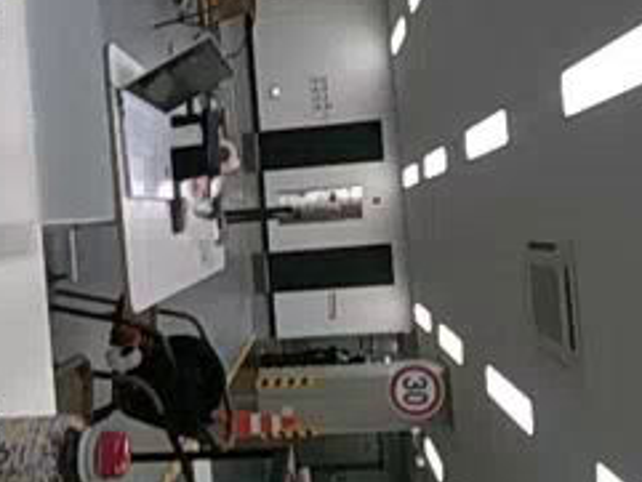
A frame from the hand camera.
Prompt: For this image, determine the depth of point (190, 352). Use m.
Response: 1.77

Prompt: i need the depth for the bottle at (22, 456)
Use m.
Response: 0.42

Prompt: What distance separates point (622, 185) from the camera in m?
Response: 3.15

